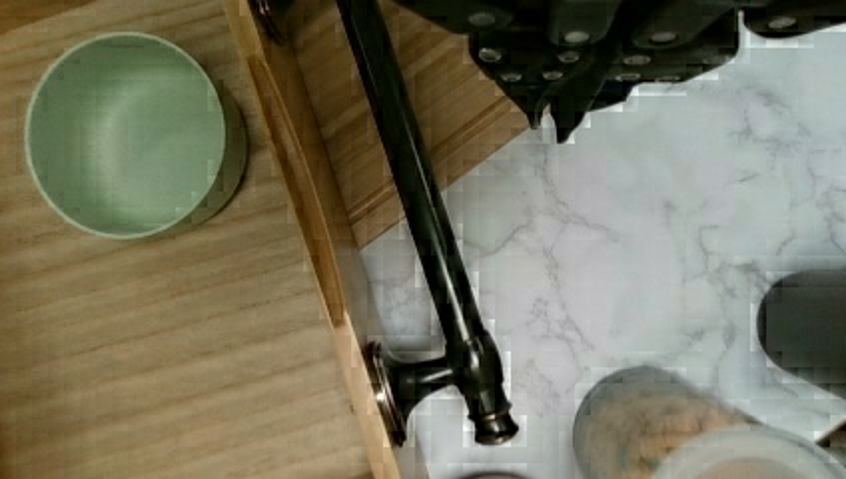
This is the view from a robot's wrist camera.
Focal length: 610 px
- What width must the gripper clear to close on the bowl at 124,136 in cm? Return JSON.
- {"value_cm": 12}
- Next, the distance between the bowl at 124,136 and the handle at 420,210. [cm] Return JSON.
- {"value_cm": 20}
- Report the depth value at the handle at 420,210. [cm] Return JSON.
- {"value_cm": 32}
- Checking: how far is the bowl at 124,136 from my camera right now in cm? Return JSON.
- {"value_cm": 38}
